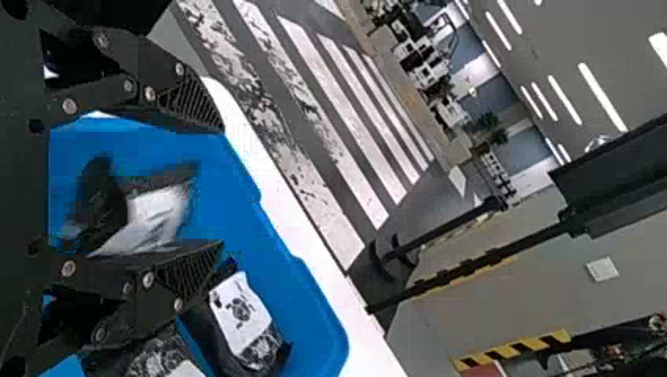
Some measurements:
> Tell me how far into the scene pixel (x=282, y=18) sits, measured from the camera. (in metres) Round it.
3.5 metres
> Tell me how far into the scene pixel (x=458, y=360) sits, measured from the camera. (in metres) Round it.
2.5 metres
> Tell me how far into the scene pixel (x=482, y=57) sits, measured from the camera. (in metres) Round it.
11.4 metres
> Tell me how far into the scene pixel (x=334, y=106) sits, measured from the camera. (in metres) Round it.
3.4 metres
